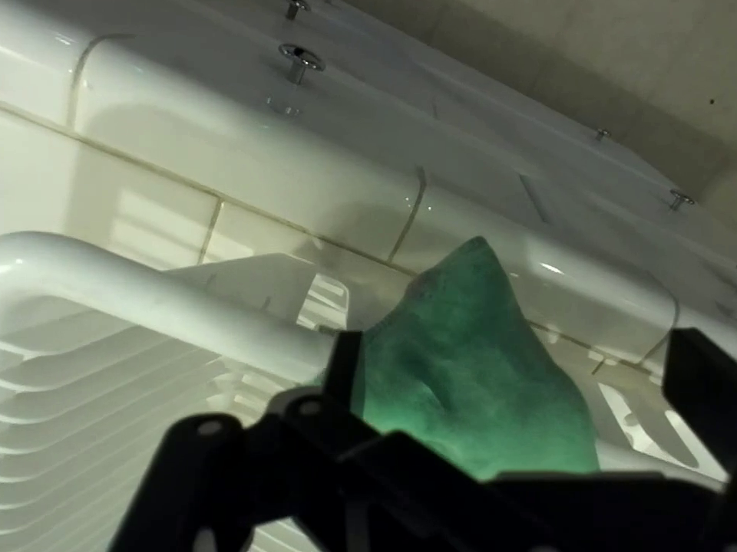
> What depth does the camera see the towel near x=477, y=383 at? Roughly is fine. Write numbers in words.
seventeen centimetres
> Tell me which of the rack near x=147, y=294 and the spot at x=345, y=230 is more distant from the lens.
the spot at x=345, y=230
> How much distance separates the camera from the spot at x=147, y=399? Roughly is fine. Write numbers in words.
twenty-five centimetres
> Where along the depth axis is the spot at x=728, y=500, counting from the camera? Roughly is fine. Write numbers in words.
seven centimetres
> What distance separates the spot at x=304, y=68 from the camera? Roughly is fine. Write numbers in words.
thirty-seven centimetres
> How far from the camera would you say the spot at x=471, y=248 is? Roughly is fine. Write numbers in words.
twenty centimetres
